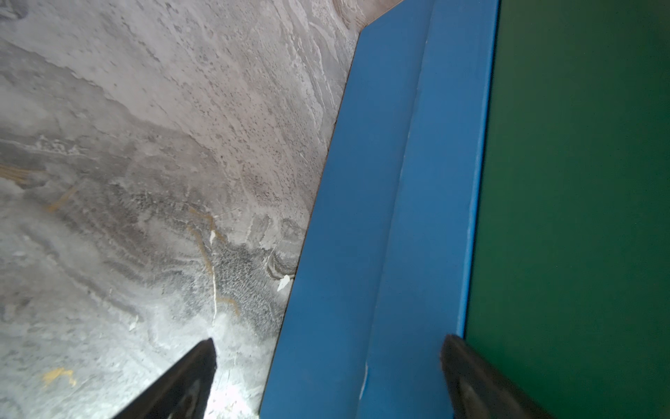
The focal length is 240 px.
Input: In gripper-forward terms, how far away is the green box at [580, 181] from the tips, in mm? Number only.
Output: 23
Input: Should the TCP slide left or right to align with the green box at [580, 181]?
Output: right
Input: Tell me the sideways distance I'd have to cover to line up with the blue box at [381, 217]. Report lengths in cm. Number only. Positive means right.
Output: 3.2
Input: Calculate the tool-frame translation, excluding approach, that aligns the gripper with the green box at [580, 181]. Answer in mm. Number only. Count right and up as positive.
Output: 96, 58
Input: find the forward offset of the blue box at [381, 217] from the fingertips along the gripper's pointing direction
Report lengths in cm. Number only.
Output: 6.5
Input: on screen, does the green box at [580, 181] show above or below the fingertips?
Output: above
